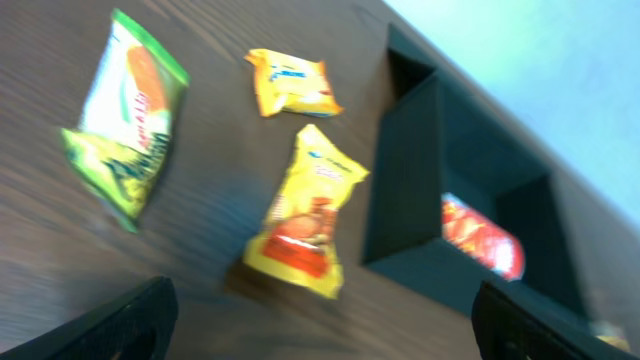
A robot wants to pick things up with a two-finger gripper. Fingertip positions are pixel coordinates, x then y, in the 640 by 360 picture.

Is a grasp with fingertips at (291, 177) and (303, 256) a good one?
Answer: No

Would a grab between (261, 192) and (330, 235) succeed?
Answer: Yes

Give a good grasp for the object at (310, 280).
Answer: [[267, 184], [335, 227]]

